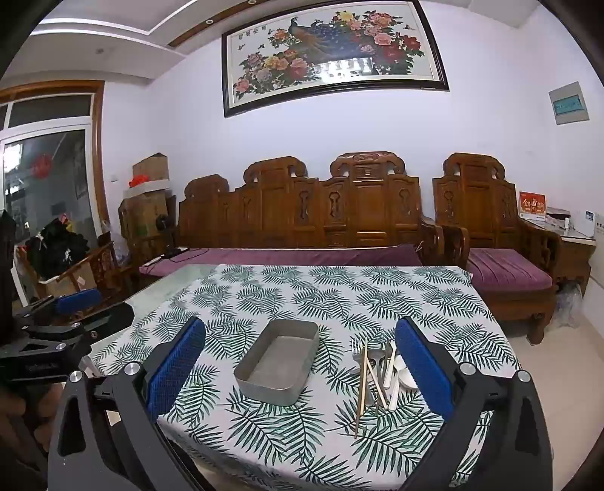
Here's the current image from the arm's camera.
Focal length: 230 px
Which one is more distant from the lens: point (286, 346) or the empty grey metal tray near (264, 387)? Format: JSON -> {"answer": "point (286, 346)"}
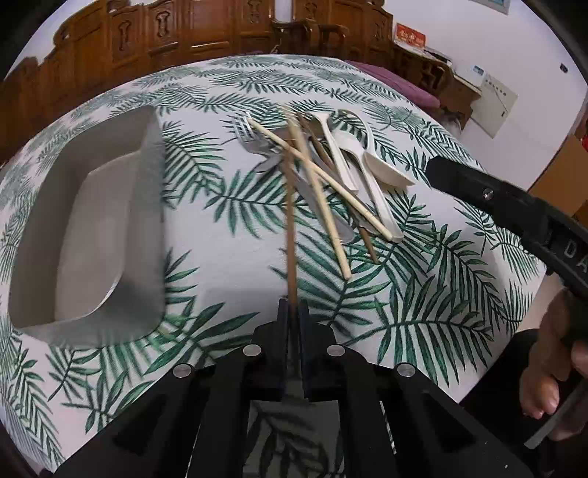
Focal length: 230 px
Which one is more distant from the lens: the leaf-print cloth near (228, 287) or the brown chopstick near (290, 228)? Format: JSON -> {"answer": "brown chopstick"}
